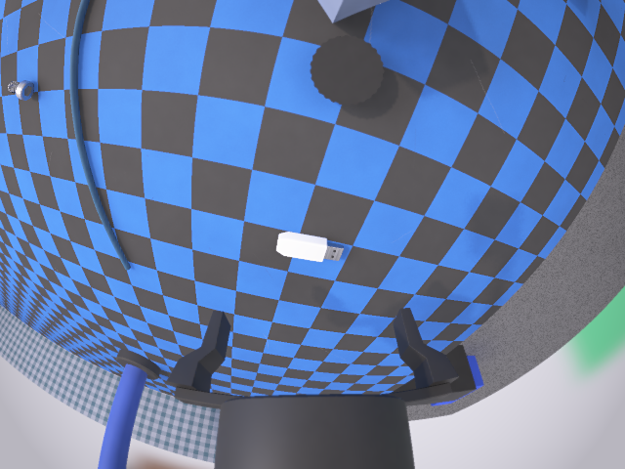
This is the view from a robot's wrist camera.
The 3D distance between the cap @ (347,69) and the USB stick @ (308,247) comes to 0.111 metres.
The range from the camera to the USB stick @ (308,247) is 0.171 metres.
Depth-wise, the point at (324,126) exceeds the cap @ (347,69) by 0.032 metres.
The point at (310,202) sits 0.161 metres from the camera.
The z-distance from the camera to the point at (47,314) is 0.318 metres.
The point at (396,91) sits 0.116 metres from the camera.
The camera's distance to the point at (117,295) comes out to 0.236 metres.
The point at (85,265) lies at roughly 0.207 metres from the camera.
